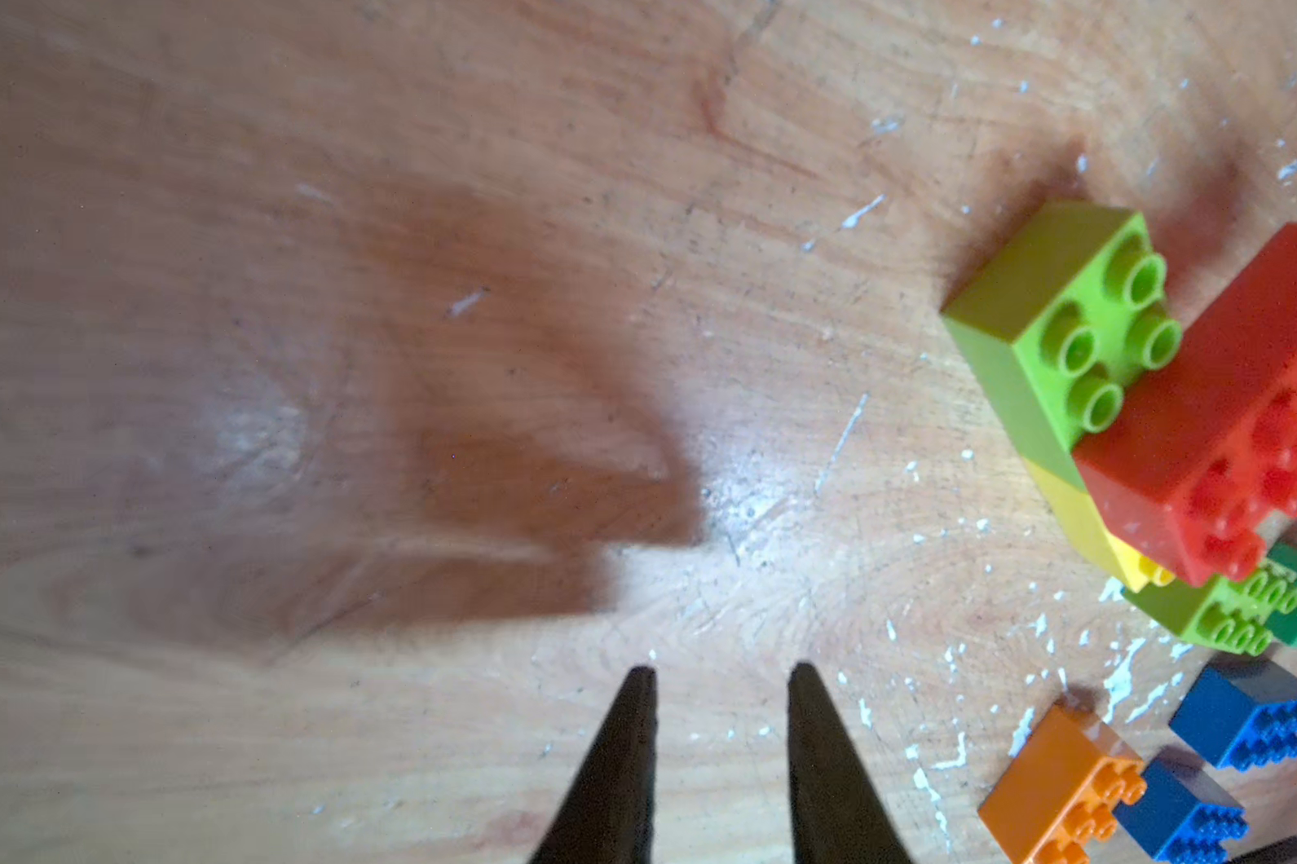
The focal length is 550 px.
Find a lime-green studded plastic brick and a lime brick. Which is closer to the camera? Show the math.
Lime-green studded plastic brick: at (1063, 326), depth ~ 9.7 cm
Lime brick: at (1215, 614), depth ~ 16.3 cm
Depths: 9.7 < 16.3
Answer: lime-green studded plastic brick
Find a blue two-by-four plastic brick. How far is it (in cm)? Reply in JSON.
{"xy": [1247, 710], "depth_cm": 21.4}
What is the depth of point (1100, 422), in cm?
10.8
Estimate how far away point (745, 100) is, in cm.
8.4
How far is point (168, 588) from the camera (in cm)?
7.8
